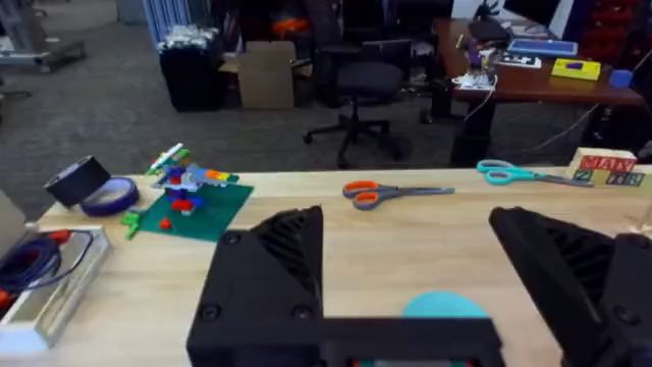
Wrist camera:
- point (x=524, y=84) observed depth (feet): 5.1
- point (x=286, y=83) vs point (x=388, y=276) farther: point (x=286, y=83)
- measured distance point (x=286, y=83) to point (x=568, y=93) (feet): 7.4
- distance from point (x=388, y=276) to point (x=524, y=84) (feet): 4.5
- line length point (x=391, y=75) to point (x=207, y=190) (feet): 6.5
